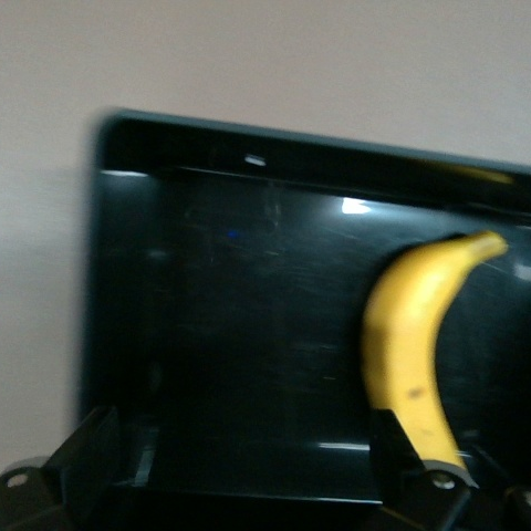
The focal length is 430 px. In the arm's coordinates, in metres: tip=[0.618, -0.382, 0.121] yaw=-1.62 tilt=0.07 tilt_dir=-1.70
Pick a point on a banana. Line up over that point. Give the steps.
Banana: pixel (412, 332)
Where the gripper would land: (242, 345)
Offset right in the picture ≈ 0.100 m
Offset up in the picture ≈ 0.014 m
Picture right, in the arm's axes = (cos(yaw), sin(yaw)) = (cos(-1.62), sin(-1.62)) = (-0.049, -0.999)
Picture up, in the arm's axes = (-sin(yaw), cos(yaw)) = (0.999, -0.049)
Move = offset right * picture right + offset up * picture up = 0.100 * (-0.049, -0.999) + 0.014 * (0.999, -0.049) = (0.009, -0.101) m
Goal = tip + move = (0.618, -0.382) + (0.009, -0.101) = (0.627, -0.483) m
Distance to move = sqrt(0.009^2 + (-0.101)^2) = 0.101 m
Lined up to begin with (within 0.02 m)? 0.101 >= 0.02, so no
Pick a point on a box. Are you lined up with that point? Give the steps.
Box: pixel (103, 278)
Where the gripper would land: (242, 345)
Offset right in the picture ≈ -0.064 m
Offset up in the picture ≈ 0.056 m
Picture right, in the arm's axes = (cos(yaw), sin(yaw)) = (cos(-1.62), sin(-1.62)) = (-0.049, -0.999)
Picture up, in the arm's axes = (-sin(yaw), cos(yaw)) = (0.999, -0.049)
Move = offset right * picture right + offset up * picture up = -0.064 * (-0.049, -0.999) + 0.056 * (0.999, -0.049) = (0.059, 0.061) m
Goal = tip + move = (0.618, -0.382) + (0.059, 0.061) = (0.677, -0.321) m
Distance to move = sqrt(0.059^2 + 0.061^2) = 0.085 m
Lined up (within 0.02 m)? 0.085 >= 0.02, so no
